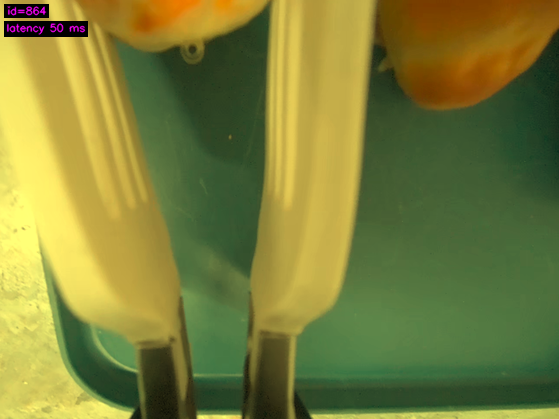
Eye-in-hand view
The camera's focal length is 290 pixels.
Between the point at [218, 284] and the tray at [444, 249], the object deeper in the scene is the tray at [444, 249].
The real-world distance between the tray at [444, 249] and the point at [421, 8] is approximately 9 centimeters.
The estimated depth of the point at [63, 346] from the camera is 10 centimeters.
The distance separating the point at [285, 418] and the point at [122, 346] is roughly 9 centimeters.
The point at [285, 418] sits 6 centimeters from the camera.
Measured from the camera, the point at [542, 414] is 21 centimeters away.
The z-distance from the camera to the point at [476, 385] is 18 centimeters.
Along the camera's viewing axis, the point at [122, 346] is 12 centimeters out.
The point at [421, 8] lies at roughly 8 centimeters from the camera.
